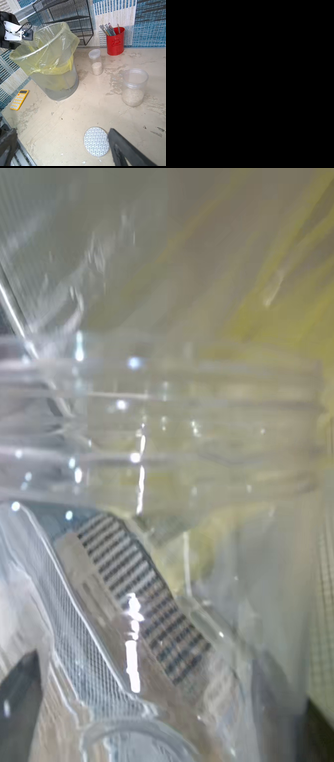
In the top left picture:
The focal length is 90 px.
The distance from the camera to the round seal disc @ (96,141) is 0.339 meters.
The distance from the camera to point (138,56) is 0.560 meters.
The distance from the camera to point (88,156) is 0.318 meters.
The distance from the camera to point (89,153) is 0.322 meters.
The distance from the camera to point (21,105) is 0.528 meters.
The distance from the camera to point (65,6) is 0.631 meters.
